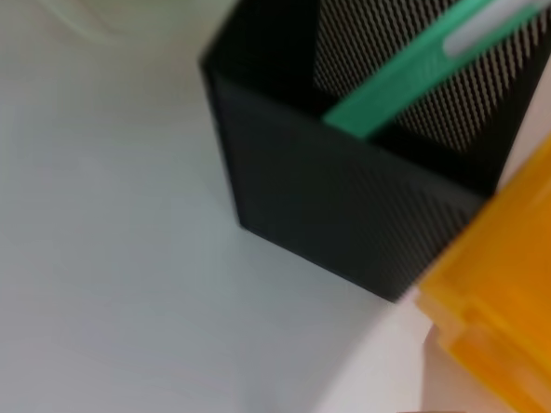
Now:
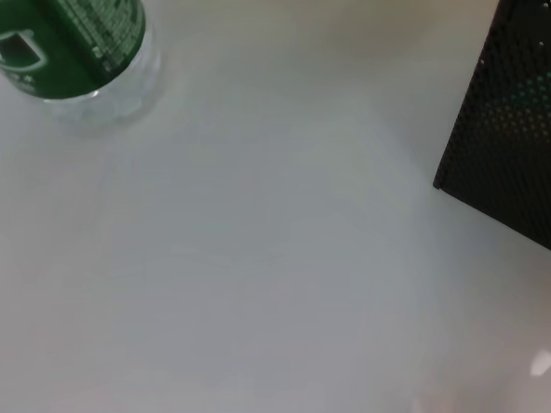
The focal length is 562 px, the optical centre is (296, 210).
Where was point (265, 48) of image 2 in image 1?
[77, 102]
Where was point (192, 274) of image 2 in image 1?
[1, 334]
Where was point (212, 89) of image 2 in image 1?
[22, 144]
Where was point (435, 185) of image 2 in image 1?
[239, 225]
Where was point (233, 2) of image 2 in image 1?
[43, 57]
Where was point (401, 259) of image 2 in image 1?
[211, 299]
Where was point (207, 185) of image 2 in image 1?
[16, 241]
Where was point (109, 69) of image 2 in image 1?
out of view
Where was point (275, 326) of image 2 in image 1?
[88, 378]
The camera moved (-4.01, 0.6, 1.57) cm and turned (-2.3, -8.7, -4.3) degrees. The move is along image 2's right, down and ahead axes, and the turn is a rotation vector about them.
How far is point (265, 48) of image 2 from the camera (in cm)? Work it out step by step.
In image 1: (77, 102)
Lens distortion: small
With the camera's turn undone = (77, 102) rotated by (2.3, 8.7, 4.3) degrees = (178, 71)
Disparity in x = 178 - 265 = -87 px
Pixels from centre = 178 - 296 = -118 px
Depth = (focal length · move right - pixels from centre · move ahead) / disparity = (562 · (-4.01) - (-118) · 1.57) / (-87) = (-2253.62 - (-185.26)) / (-87) = -2068.36 / (-87) = 23.8 cm
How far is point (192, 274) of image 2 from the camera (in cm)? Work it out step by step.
In image 1: (1, 334)
Lens distortion: small
With the camera's turn undone = (1, 334) rotated by (2.3, 8.7, 4.3) degrees = (97, 286)
Disparity in x = 97 - 192 = -95 px
Pixels from centre = 97 - 296 = -199 px
Depth = (focal length · move right - pixels from centre · move ahead) / disparity = (562 · (-4.01) - (-199) · 1.57) / (-95) = (-2253.62 - (-312.43)) / (-95) = -1941.19 / (-95) = 20.4 cm
